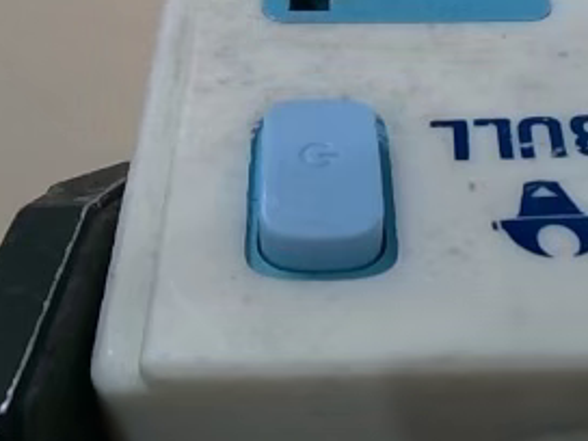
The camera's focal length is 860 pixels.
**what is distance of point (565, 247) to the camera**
About 67 mm.

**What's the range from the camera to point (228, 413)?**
Looks like 66 mm.

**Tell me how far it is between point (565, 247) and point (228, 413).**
29 mm or so.

